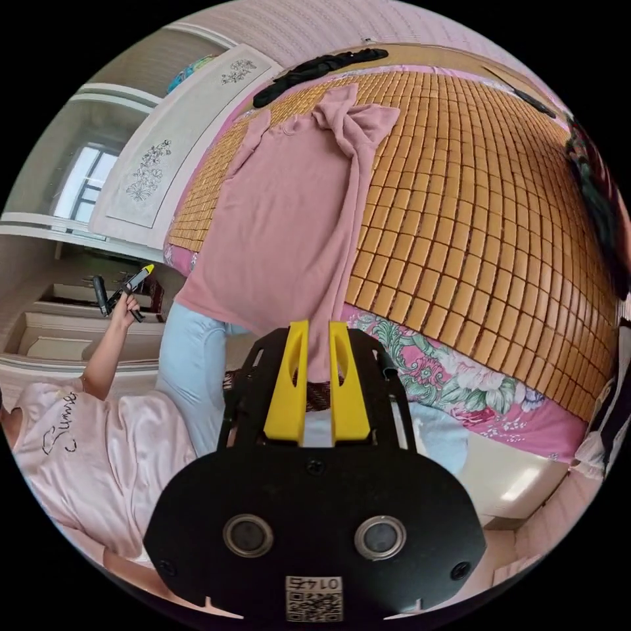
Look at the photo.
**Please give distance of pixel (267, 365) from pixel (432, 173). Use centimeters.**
34.2 cm

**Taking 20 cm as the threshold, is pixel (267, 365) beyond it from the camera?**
no

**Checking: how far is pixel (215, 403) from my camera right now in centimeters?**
36.3 cm

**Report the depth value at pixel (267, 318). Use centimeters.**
34.2 cm

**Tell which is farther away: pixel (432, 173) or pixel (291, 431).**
pixel (432, 173)

